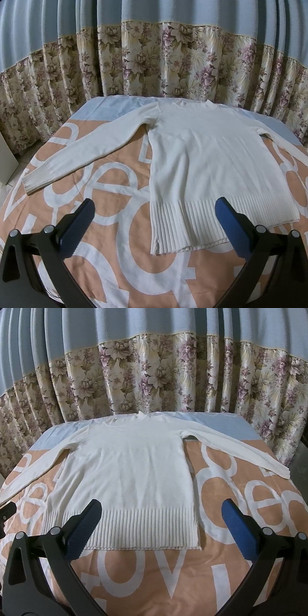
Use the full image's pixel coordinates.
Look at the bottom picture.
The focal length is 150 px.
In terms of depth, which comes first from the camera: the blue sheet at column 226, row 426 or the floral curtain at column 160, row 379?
blue sheet

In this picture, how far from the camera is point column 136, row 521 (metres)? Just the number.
0.265

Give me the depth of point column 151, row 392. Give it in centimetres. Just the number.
71.3

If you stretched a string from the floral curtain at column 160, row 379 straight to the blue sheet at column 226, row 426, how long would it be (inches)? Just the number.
17.8

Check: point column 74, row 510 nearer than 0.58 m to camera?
Yes

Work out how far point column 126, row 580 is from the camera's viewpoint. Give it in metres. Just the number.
0.180

